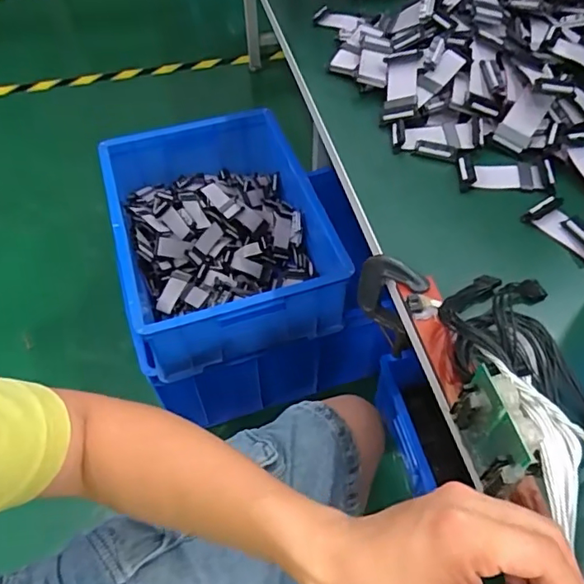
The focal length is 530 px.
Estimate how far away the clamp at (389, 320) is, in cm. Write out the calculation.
Edges: (423, 276), (393, 354)
Actual span ≈ 7.6 cm
Span in pixels = √((423 - 393)² + (354 - 276)²) = 84 px
Depth = focal length × actual span / span in pixels = 530 × 7.6 / 84 = 48.0 cm
